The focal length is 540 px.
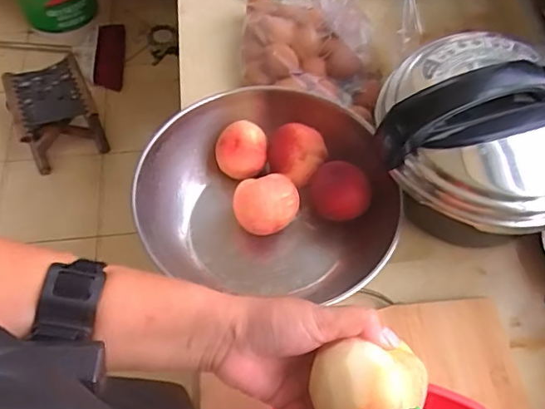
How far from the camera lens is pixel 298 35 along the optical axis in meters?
0.744

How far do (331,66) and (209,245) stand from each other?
0.305 meters

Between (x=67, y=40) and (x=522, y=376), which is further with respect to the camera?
(x=67, y=40)

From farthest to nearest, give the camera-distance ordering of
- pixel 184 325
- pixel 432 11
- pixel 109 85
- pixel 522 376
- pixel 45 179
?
1. pixel 109 85
2. pixel 45 179
3. pixel 432 11
4. pixel 522 376
5. pixel 184 325

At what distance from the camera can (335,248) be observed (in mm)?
681

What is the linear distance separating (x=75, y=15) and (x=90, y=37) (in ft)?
0.294

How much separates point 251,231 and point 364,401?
1.112ft

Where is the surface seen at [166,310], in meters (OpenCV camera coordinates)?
(-0.069, 0.069, 0.347)

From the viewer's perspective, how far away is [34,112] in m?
1.572

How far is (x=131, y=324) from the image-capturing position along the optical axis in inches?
13.47

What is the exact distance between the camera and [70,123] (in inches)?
63.71

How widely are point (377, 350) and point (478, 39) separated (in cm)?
42.0

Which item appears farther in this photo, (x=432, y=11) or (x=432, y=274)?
(x=432, y=11)

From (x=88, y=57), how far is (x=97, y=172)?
450 mm

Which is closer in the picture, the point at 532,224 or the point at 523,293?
the point at 532,224

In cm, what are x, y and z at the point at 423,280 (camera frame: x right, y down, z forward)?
(18.3, 9.2, 65.4)

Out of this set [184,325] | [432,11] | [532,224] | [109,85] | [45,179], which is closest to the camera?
[184,325]

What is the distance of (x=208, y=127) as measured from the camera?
689 mm

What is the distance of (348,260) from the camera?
0.676 m

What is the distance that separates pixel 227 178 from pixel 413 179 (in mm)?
251

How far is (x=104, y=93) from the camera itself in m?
1.850

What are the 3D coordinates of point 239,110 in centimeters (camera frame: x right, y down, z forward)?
(-4.2, -12.2, 69.1)

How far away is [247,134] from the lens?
66.9cm
